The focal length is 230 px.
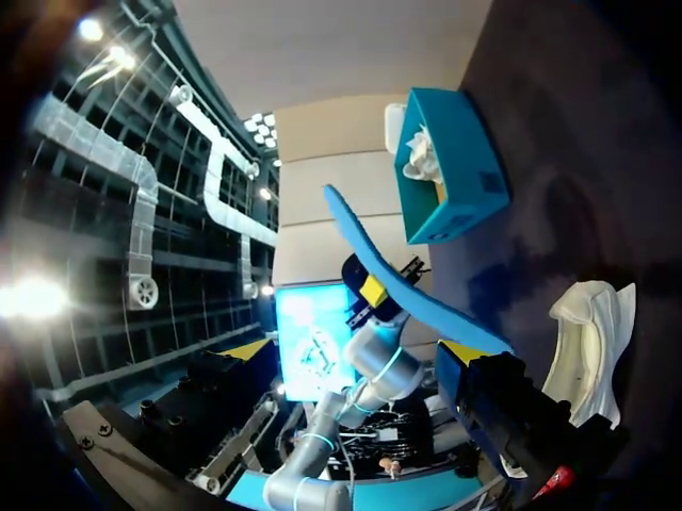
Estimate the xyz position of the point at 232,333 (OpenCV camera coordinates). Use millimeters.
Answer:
(-3138, 1831, 4880)

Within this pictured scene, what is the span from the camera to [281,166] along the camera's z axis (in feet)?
7.809

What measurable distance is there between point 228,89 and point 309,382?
7.887ft

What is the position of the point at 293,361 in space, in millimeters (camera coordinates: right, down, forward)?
(-544, 865, 1759)

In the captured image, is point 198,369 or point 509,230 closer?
point 198,369

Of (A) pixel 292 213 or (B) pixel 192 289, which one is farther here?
(B) pixel 192 289

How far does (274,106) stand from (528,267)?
6.044ft

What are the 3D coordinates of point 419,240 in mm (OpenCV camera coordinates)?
(180, -62, 625)

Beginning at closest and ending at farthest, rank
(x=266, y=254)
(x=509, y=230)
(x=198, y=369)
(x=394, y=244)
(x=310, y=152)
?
(x=198, y=369) → (x=509, y=230) → (x=394, y=244) → (x=310, y=152) → (x=266, y=254)

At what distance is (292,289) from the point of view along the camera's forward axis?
6.111 feet

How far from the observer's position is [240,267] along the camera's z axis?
510.3cm

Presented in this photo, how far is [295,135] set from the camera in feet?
6.487

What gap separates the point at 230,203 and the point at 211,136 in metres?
1.830

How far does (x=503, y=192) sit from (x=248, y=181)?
254.29 inches

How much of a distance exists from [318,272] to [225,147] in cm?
430.3

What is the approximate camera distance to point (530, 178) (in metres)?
0.271

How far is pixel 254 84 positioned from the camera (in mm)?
1049

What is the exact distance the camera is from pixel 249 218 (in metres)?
5.177

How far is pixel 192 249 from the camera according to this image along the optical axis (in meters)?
3.793

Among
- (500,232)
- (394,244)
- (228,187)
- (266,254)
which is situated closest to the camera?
(500,232)

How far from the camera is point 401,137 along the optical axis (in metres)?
0.577

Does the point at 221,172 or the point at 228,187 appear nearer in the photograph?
the point at 221,172

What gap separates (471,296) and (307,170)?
2301 millimetres
